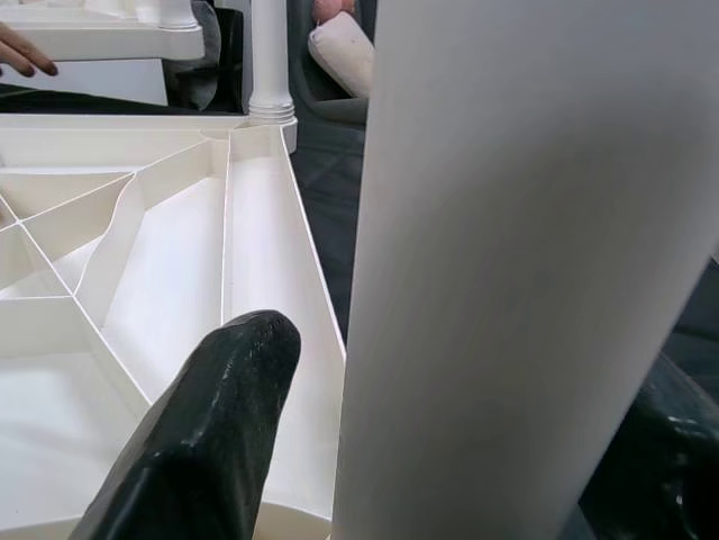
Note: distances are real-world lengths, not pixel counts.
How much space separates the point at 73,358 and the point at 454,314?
0.199 m

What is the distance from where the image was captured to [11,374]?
18.8 centimetres

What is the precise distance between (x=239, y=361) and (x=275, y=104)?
442mm

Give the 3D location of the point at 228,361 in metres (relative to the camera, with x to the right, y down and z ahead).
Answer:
(-0.021, 0.017, 0.071)

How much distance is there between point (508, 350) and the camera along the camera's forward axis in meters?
0.056

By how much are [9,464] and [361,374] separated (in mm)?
153

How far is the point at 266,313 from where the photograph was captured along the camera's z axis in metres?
0.095

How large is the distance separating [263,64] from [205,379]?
459mm

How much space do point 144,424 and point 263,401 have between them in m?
0.019

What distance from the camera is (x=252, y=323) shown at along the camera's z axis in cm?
8.6

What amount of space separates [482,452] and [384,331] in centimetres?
2.0

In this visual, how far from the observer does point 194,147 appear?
0.380m

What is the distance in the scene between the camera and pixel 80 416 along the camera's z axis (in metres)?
0.170

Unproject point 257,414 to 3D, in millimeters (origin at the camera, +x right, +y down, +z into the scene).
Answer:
(-17, 25, 72)

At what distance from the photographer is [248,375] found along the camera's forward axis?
7.2cm

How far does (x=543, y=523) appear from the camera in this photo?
66 mm

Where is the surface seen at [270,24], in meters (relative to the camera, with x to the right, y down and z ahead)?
(-0.096, -0.226, 0.460)

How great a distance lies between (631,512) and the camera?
62mm
